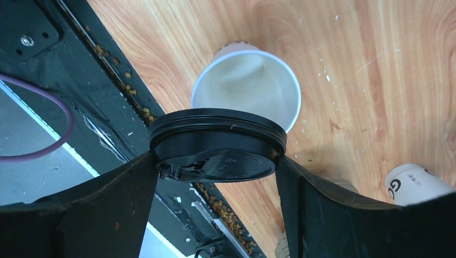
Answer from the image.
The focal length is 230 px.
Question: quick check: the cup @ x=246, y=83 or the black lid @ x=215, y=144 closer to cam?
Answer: the black lid

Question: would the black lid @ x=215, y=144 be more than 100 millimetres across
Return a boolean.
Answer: false

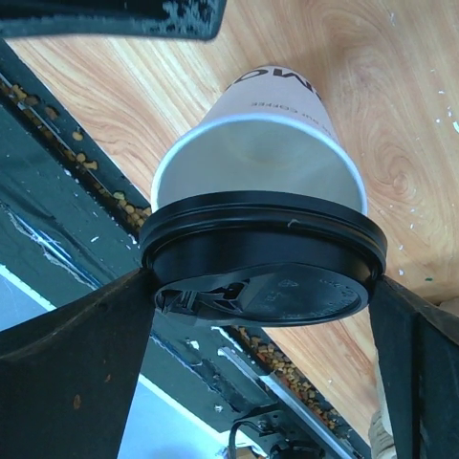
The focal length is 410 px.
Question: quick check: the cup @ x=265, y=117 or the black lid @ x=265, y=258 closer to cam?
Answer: the black lid

